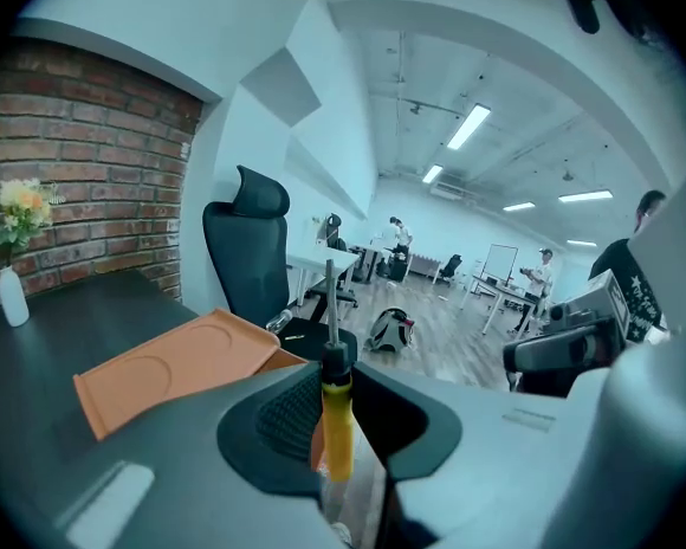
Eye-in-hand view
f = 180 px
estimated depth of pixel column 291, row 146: 96.1 cm.
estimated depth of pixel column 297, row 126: 84.1 cm.
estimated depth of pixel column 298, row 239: 157.0 cm.
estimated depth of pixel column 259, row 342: 23.3 cm.
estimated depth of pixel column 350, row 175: 218.9 cm.
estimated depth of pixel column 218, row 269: 45.1 cm.
